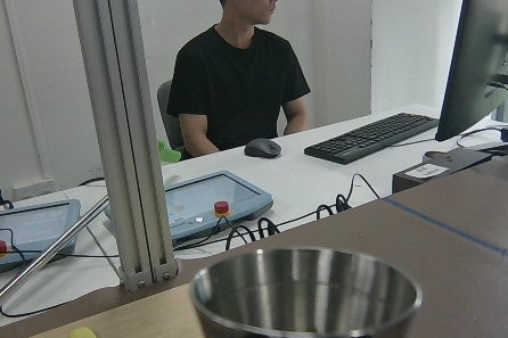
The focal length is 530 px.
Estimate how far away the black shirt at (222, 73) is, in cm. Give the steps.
True span ≈ 40.2 cm
Opposite edges: (183, 46), (278, 112)
Span in pixels = √((278 − 183)² + (112 − 46)²) = 116 px
Distance = focal length × true span / span in pixels = 530 × 40.2 / 116 = 183.7 cm
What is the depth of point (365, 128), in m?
1.54
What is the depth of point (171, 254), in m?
0.66
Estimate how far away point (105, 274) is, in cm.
90.3
